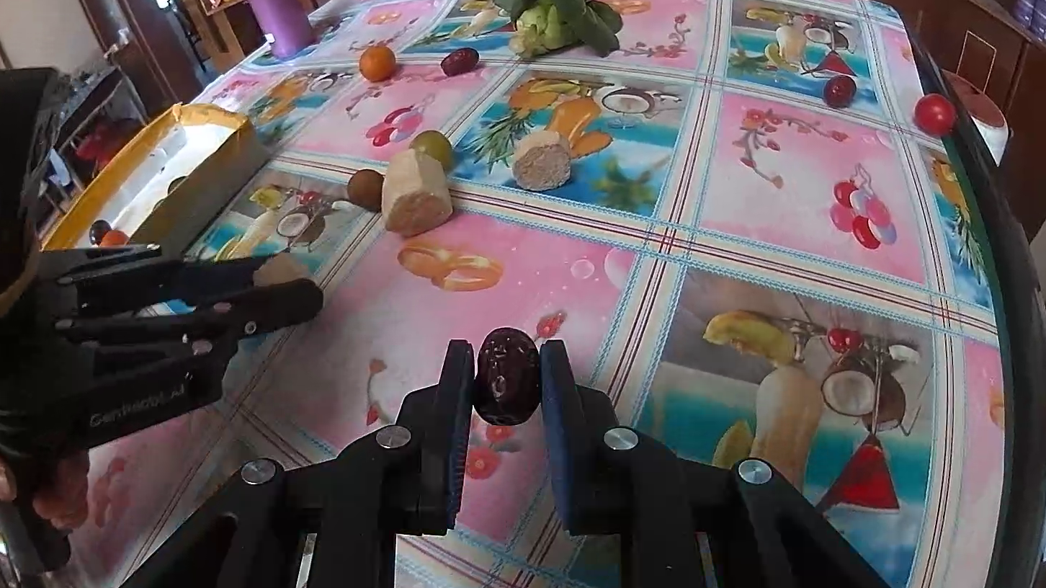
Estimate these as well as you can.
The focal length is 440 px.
Is the width of the beige cut chunk located at 414,201 above 6 cm? True or false?
False
Out of the green fruit located at 430,142 and the beige cut chunk located at 414,201, which is closer in?
The beige cut chunk
How far does the beige cut chunk located at 414,201 sit from the brown fruit located at 366,184?
4.1 cm
